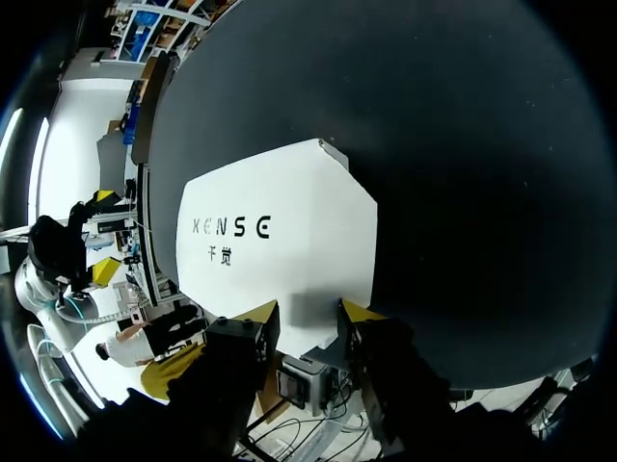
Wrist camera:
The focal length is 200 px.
The point at <364, 285> sits deeper in the scene than the point at <349, 320>, by 25 mm.
The point at <152, 252> is more remote from the camera than the point at <314, 184> by 918 mm.
The point at <453, 371> sits 104 mm from the camera.
The point at <253, 142> sits 202 mm from the camera.
The point at <449, 348> appears at a camera distance of 108 mm.
